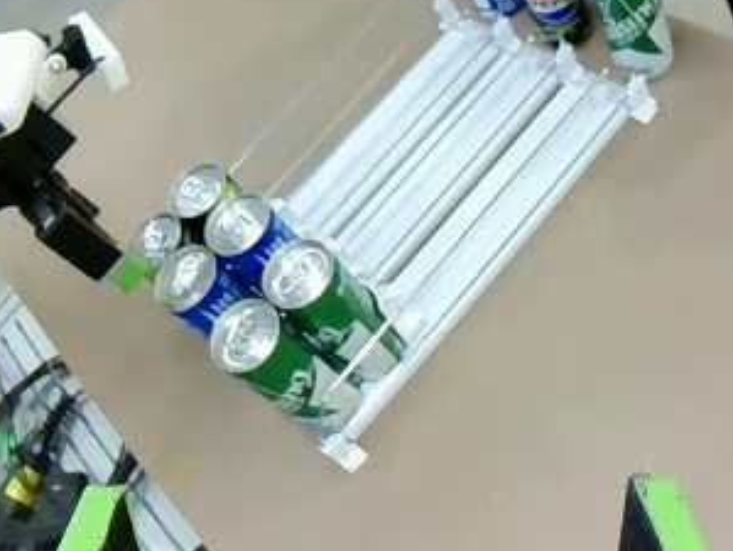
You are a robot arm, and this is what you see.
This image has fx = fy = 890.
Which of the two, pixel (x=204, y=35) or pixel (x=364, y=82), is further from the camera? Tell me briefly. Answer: Pixel (x=204, y=35).
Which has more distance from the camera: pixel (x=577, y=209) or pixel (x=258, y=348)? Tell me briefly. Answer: pixel (x=577, y=209)
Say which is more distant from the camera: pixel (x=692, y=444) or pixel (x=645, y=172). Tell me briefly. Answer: Pixel (x=645, y=172) is the more distant one.
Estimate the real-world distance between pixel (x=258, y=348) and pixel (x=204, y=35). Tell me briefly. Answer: ~66.0 centimetres
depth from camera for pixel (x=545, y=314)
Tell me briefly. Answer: The depth is 67.9 centimetres.
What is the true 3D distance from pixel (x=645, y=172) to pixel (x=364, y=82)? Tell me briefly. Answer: approx 34.9 centimetres
